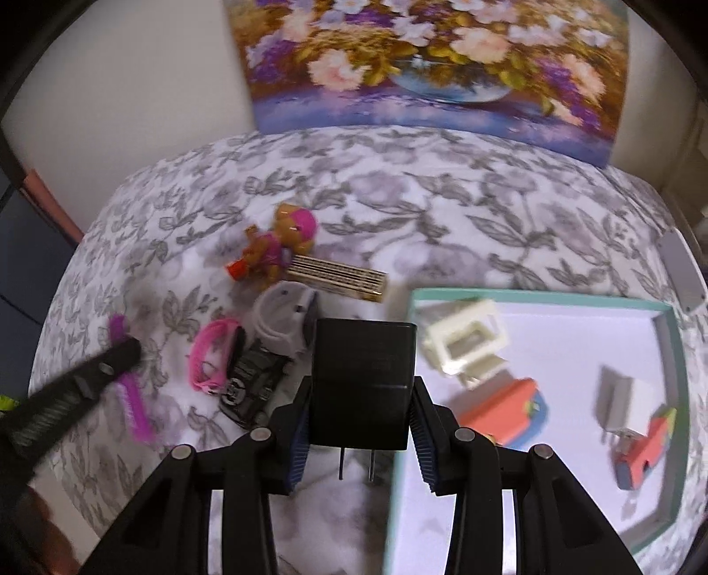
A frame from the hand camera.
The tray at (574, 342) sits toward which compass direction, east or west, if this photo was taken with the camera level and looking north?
east
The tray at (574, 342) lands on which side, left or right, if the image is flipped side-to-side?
left
